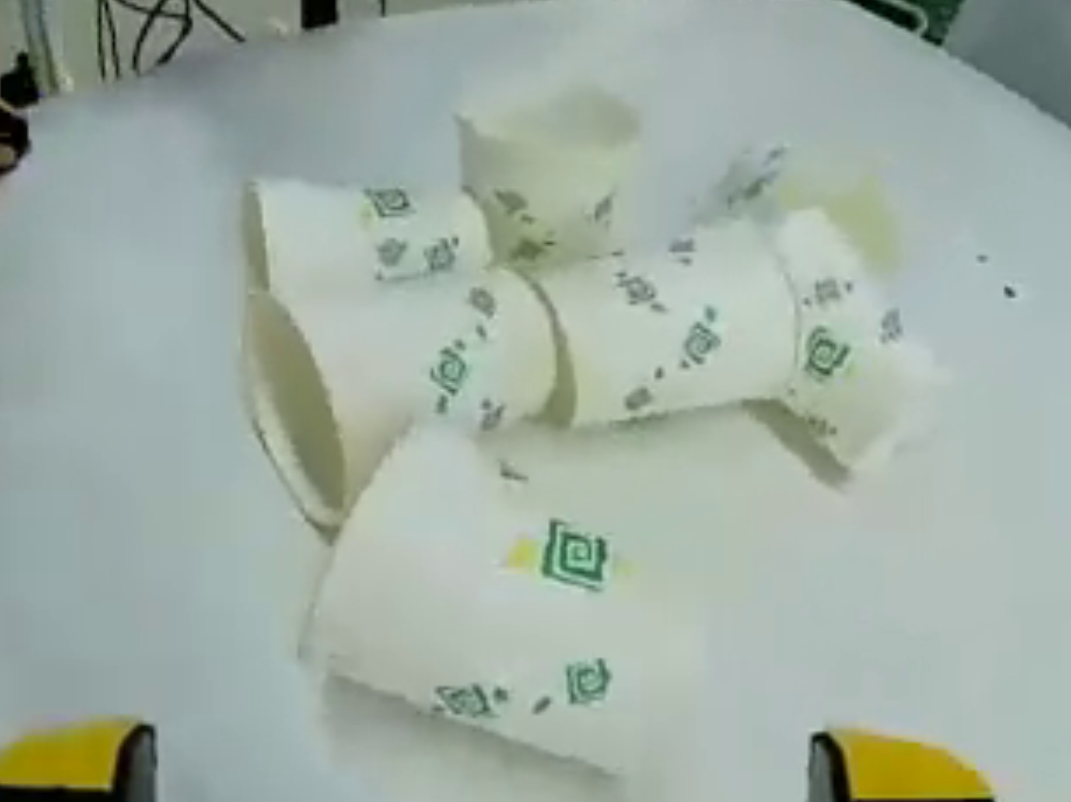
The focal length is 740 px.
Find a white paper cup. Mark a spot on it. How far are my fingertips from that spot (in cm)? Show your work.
Where the fingertips would meet: pixel (537, 684), depth ≈ 12.8 cm
White paper cup: pixel (687, 323), depth ≈ 23.7 cm
Forward = object depth - fingertip depth = 23.7 - 12.8 = 10.9 cm
Right of the fingertips ≈ 5.9 cm
Down from the fingertips ≈ -7.5 cm
Distance = sqrt(forward^2 + right^2 + down^2) = sqrt(10.9^2 + 5.9^2 + (-7.5)^2) = 14.5 cm
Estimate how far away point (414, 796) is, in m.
0.18
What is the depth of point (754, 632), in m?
0.22
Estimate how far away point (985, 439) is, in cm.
28.6
